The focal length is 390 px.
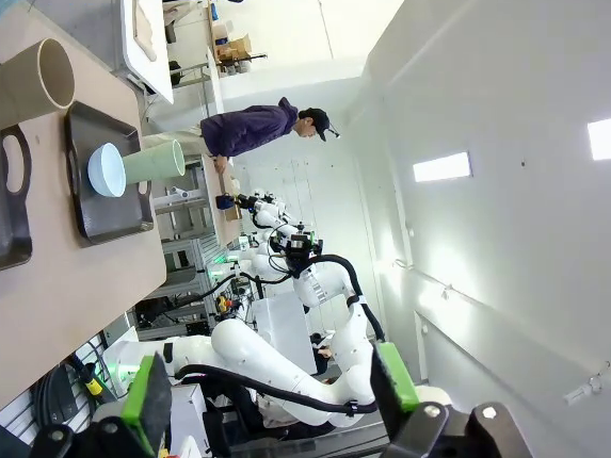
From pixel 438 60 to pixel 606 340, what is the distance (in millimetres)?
2368

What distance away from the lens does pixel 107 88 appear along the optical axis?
85.6cm

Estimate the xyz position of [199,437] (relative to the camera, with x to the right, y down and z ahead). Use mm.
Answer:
(-682, 1352, 2200)

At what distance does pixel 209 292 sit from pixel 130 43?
5.520ft

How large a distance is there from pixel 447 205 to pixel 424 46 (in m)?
1.38

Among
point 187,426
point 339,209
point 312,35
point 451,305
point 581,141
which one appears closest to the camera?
point 581,141

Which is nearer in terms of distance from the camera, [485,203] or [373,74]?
[485,203]

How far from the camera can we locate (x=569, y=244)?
5.498ft

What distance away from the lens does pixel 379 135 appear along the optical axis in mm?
4667

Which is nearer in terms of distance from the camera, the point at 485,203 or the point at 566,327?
the point at 566,327

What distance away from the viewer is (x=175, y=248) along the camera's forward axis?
2449 mm

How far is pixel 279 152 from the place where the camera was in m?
5.71

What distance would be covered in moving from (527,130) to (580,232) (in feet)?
2.19

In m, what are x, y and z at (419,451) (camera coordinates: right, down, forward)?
(0.028, 0.054, 0.082)

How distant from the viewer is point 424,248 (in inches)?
148.96

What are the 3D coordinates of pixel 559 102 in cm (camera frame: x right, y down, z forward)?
(126.9, -63.3, 157.5)

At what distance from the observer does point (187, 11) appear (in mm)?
4489

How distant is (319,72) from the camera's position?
4787mm

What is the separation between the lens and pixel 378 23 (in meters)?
4.87

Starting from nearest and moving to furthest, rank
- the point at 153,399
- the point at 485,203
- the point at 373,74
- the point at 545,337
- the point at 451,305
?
the point at 153,399
the point at 545,337
the point at 485,203
the point at 451,305
the point at 373,74

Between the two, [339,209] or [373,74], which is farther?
[339,209]

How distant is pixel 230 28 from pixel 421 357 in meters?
4.97

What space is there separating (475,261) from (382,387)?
2.94m
